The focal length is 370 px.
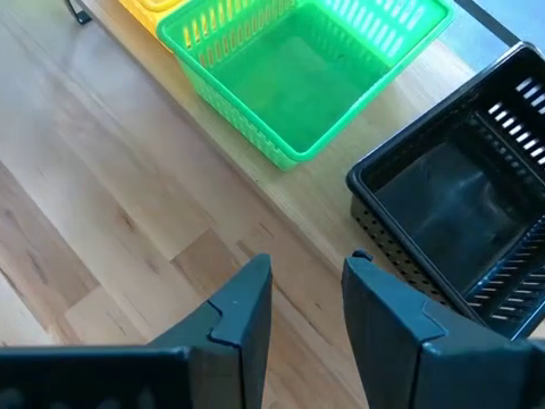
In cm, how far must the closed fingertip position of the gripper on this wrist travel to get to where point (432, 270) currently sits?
9.1

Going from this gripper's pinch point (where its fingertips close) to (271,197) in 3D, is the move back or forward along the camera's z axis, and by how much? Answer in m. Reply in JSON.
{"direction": "forward", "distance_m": 0.132}

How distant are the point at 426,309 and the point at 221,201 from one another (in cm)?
22.3

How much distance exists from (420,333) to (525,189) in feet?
0.848

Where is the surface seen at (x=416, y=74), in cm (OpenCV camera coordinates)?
(11.3, -10.2, 28.7)

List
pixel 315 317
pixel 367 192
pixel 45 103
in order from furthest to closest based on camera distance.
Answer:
1. pixel 45 103
2. pixel 315 317
3. pixel 367 192

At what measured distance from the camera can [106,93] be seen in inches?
11.77

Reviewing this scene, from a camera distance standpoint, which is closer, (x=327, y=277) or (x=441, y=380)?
(x=441, y=380)

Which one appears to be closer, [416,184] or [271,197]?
[271,197]

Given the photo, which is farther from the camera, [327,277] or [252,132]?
[327,277]

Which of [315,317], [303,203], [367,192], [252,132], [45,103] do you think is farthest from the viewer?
[45,103]

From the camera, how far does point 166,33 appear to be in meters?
0.202

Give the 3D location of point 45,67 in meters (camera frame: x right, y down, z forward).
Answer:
(-0.185, -0.112, 0.301)

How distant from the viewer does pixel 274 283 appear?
26.8 centimetres

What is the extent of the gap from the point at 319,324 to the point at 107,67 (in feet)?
0.874

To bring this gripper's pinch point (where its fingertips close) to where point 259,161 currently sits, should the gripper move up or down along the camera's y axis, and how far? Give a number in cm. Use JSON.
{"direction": "up", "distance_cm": 4.7}

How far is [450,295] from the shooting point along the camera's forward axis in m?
0.171

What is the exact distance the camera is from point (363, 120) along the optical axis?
0.880 ft

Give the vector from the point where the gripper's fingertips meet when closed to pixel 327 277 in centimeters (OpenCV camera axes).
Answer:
(3.0, 3.5, 16.6)

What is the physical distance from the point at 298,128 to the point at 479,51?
64.21 inches

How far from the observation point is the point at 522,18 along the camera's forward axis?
1617 millimetres

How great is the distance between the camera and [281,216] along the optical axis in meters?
0.245

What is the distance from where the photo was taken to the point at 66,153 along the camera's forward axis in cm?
28.0

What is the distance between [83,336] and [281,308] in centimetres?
13.3

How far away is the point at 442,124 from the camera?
0.783ft

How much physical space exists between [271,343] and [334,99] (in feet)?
0.590

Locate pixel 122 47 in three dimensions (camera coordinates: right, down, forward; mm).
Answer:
(-110, -115, 269)
